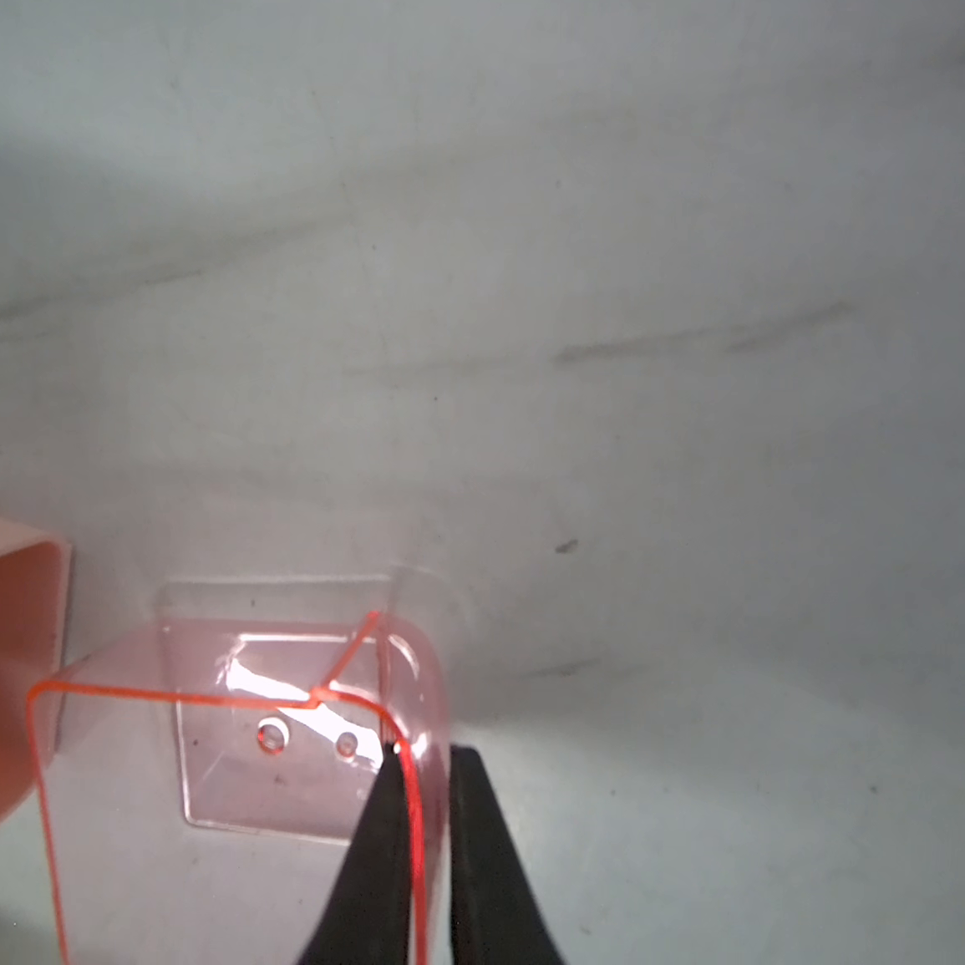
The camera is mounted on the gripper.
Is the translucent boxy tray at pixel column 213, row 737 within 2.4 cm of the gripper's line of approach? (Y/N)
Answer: N
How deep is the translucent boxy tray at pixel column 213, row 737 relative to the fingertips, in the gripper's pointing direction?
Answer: ~1.6 cm
